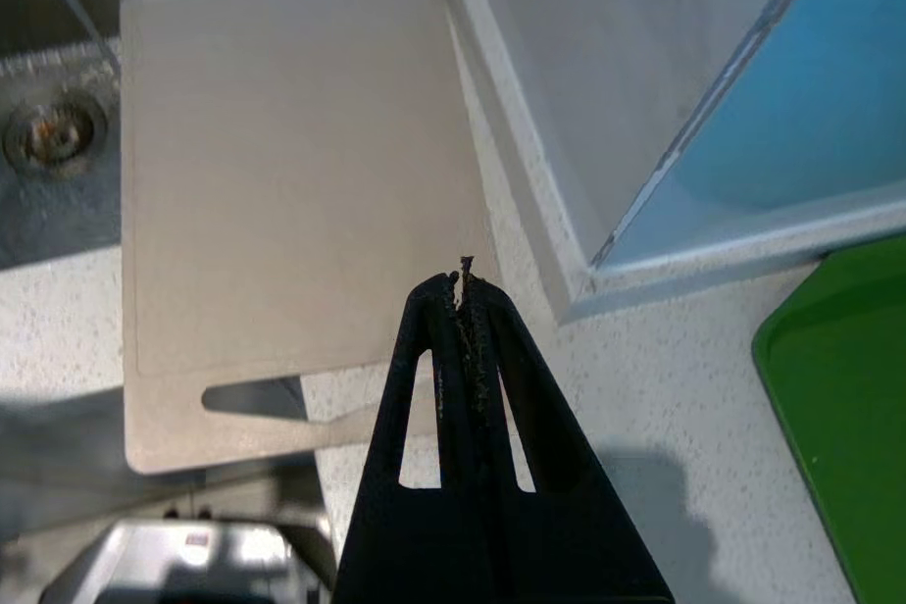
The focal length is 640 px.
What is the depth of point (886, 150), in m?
0.298
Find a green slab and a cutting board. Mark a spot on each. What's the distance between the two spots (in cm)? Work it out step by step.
Green slab: pixel (888, 344), depth ≈ 40.0 cm
Cutting board: pixel (304, 202), depth ≈ 43.4 cm
Difference in the image plane ≈ 39.0 cm
Depth difference = 43.4 - 40.0 = 3.4 cm
Straight-line distance = √(difference in the image plane² + depth difference²) = √(39.0² + 3.4²) = 39.1 cm
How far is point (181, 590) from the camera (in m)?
0.969
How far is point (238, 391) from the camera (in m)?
0.400
